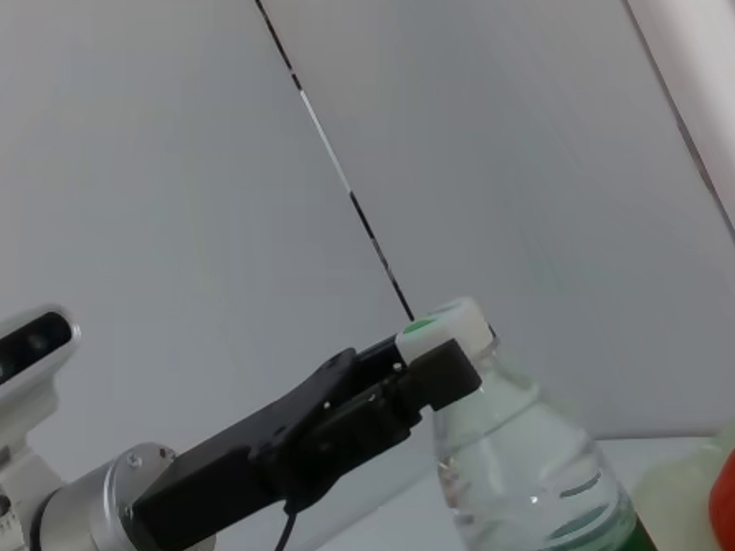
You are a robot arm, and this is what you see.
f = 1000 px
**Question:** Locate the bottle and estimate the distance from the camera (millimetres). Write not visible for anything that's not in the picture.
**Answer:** x=552, y=535, 340 millimeters

